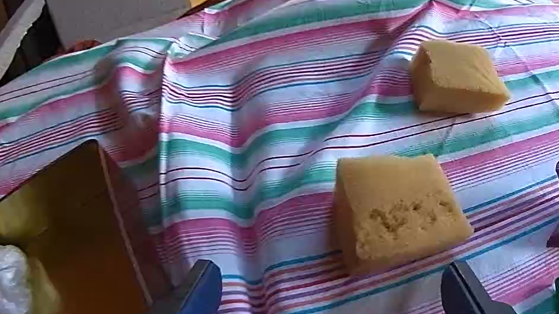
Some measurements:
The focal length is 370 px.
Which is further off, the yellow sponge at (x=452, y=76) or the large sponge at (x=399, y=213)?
The yellow sponge
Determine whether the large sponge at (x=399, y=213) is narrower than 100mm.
Yes
